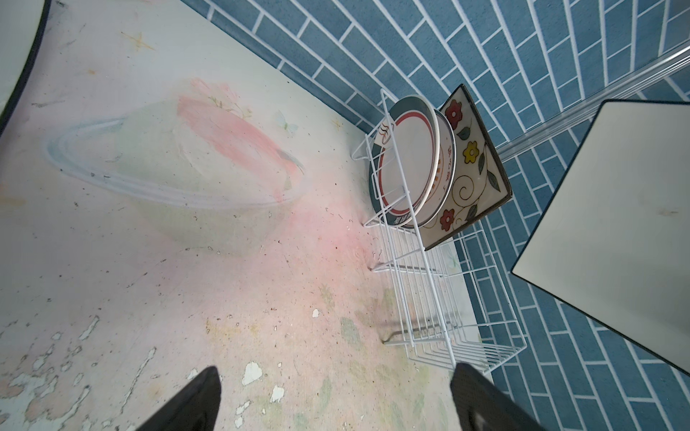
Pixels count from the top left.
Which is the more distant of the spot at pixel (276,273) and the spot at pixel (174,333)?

the spot at pixel (276,273)

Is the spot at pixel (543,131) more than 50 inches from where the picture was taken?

nope

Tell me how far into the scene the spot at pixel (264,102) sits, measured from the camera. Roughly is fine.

around 15 inches

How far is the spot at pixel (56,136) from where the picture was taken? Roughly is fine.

around 8 inches

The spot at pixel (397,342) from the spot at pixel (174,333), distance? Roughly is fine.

around 12 inches

